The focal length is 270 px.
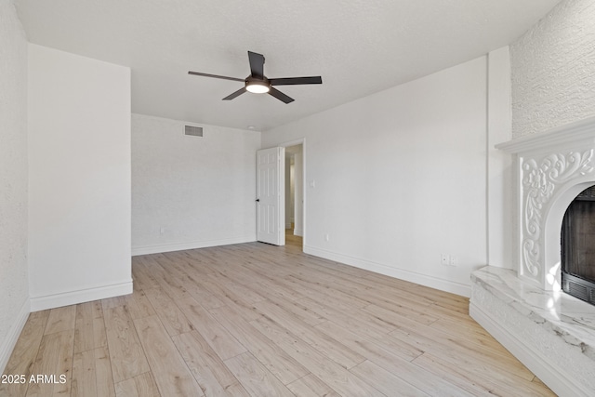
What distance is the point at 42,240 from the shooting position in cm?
259

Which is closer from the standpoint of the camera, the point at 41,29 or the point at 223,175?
the point at 41,29

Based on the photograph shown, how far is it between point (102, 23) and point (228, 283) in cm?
293

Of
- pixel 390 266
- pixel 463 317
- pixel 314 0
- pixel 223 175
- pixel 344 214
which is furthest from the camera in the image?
pixel 223 175

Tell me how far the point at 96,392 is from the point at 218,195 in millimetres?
4493

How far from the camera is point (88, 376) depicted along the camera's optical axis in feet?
5.52

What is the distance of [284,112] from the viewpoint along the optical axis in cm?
473

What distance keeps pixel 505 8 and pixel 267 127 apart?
4.49 metres

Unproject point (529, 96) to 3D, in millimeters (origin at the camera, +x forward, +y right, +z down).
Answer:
(2402, 2099, -926)

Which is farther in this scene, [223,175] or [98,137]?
[223,175]

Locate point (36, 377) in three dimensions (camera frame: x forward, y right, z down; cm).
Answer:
(167, -164, 113)

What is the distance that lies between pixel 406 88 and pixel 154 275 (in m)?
4.27

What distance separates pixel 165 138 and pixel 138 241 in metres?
2.02

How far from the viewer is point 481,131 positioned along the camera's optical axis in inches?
111

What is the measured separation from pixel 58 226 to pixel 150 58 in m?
1.96

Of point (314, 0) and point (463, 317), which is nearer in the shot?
point (314, 0)

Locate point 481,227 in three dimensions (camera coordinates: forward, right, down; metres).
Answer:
(2.82, 1.95, 0.31)

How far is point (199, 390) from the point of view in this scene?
1558mm

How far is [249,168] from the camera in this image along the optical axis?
627 cm

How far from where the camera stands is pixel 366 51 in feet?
8.86

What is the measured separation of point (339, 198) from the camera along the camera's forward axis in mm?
4402

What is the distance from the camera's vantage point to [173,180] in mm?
5258

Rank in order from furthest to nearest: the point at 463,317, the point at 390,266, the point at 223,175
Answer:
the point at 223,175 > the point at 390,266 > the point at 463,317
